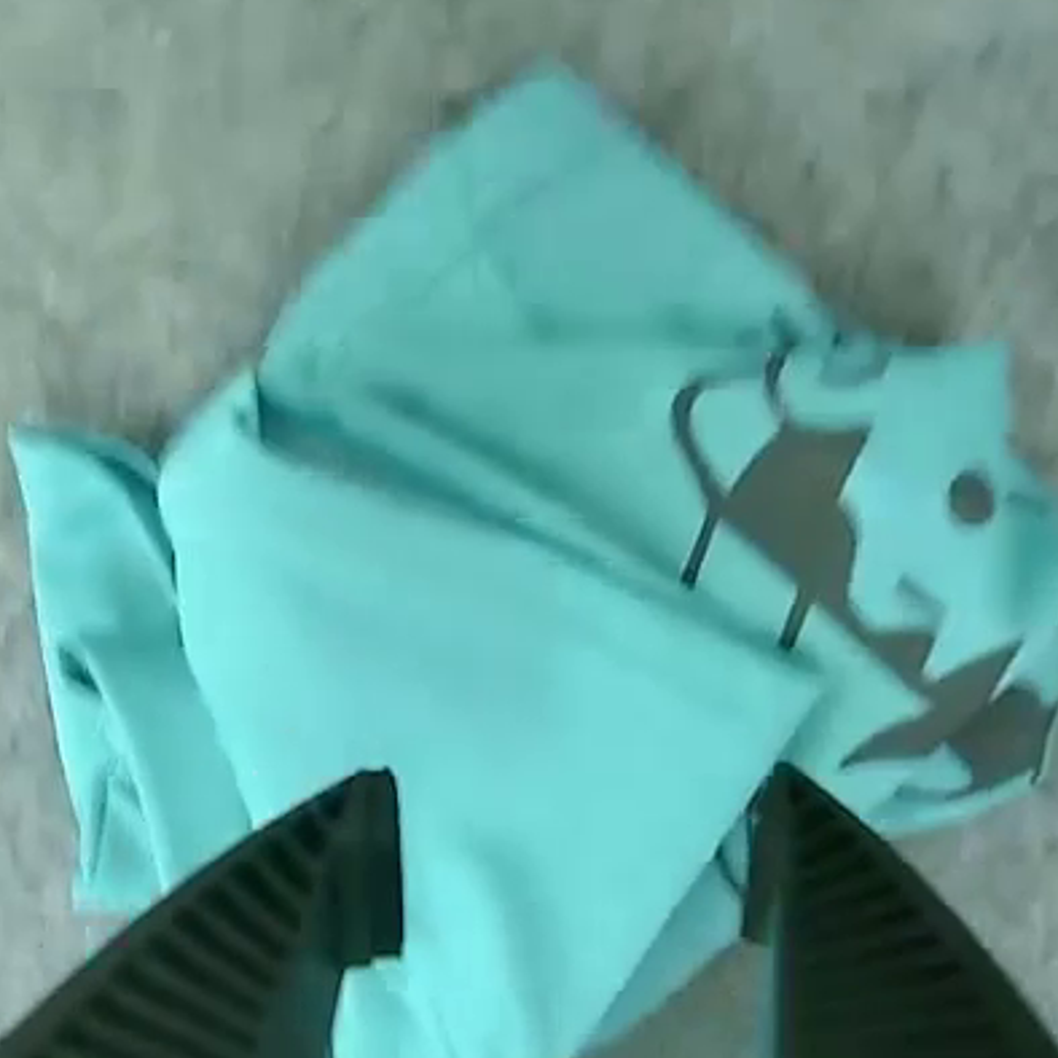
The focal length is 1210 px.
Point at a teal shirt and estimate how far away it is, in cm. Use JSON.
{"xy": [527, 635], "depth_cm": 21.4}
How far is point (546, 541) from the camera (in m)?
0.21
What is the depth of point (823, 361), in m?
0.21
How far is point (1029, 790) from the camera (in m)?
0.25
